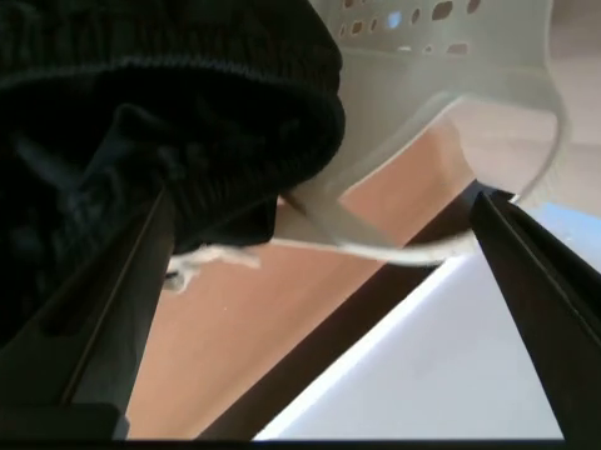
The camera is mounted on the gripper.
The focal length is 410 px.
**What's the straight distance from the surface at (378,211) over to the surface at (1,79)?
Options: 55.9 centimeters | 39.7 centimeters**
55.9 centimeters

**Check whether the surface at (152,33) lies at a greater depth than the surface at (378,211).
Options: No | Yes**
No

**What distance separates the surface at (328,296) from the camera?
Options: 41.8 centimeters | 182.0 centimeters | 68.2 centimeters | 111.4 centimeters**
68.2 centimeters

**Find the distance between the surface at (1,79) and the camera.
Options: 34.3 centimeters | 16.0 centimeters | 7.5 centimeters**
16.0 centimeters

